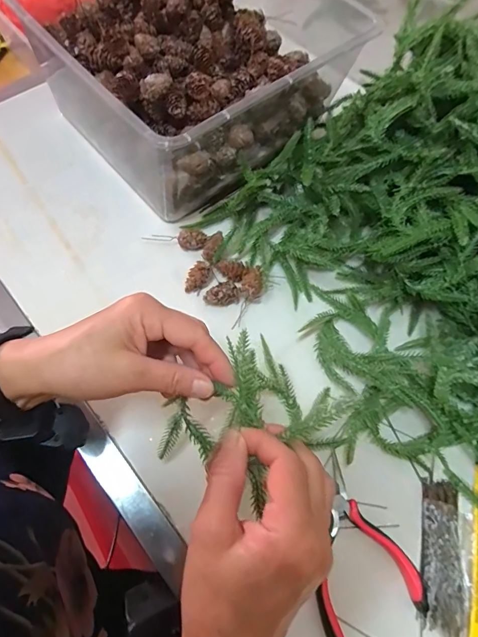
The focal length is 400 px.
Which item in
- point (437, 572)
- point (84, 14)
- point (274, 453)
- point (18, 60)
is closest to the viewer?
point (274, 453)

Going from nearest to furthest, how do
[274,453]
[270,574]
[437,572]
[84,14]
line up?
[270,574]
[274,453]
[437,572]
[84,14]

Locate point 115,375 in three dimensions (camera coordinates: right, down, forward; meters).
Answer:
(-0.081, 0.035, 0.242)

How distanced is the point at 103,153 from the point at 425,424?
0.462 metres

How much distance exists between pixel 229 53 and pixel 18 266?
343 mm

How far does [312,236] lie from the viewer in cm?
43.4

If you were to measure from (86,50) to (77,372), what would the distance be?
0.376 meters

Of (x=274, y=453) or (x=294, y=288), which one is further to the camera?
(x=294, y=288)

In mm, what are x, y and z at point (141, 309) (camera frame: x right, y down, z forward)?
(-66, -7, 251)

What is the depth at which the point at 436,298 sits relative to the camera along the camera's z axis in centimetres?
40.0

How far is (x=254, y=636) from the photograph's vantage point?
8.07 inches

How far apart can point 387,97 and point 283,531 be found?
1.396 feet

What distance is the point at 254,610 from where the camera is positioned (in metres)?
0.202

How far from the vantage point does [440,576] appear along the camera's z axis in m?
0.351

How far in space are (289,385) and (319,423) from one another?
0.377ft

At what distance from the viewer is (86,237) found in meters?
0.429

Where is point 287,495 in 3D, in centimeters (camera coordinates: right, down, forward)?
(2.3, 9.5, 22.5)

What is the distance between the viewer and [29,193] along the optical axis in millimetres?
430

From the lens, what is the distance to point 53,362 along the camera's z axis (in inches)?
9.20

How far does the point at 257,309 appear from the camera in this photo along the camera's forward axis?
1.402 ft

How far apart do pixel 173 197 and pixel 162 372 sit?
23.2cm

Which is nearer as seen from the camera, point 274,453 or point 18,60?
point 274,453

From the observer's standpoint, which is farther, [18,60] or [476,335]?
[18,60]
